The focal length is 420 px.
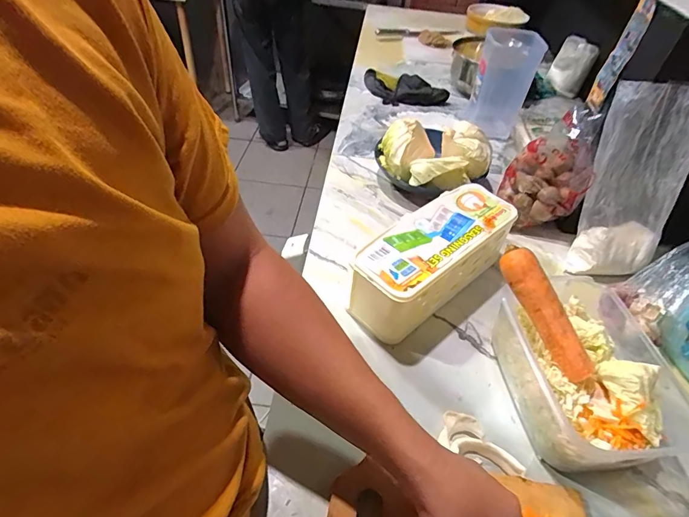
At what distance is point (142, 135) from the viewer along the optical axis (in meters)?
0.211

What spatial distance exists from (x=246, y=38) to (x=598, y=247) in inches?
77.04

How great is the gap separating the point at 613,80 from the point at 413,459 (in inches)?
22.29

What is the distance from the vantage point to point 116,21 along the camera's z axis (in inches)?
8.10

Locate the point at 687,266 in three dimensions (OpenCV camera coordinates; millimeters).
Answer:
(420, 9, 509)

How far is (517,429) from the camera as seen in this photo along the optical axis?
1.456 feet

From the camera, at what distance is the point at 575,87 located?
1.021 meters

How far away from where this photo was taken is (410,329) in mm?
534

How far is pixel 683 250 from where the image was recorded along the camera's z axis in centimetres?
50.8

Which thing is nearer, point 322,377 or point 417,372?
point 322,377

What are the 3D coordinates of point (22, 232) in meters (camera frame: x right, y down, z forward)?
(-0.122, -0.010, 0.157)

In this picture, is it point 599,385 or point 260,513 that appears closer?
point 260,513

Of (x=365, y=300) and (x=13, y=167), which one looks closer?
(x=13, y=167)

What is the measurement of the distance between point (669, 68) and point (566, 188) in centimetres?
18.7

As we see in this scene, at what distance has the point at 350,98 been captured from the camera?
3.189 feet

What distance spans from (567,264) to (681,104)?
0.239m

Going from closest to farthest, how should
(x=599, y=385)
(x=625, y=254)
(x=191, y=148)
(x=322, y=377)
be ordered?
(x=191, y=148), (x=322, y=377), (x=599, y=385), (x=625, y=254)

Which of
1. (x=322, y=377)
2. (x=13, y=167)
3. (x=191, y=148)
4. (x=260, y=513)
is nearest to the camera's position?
(x=13, y=167)

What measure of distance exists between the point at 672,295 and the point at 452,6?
6.709 ft

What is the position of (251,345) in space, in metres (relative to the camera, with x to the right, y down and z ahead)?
(-0.078, 0.073, 0.348)

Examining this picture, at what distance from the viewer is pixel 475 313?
1.805 feet

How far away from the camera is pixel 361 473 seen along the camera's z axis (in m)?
0.392

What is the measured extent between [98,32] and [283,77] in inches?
88.74
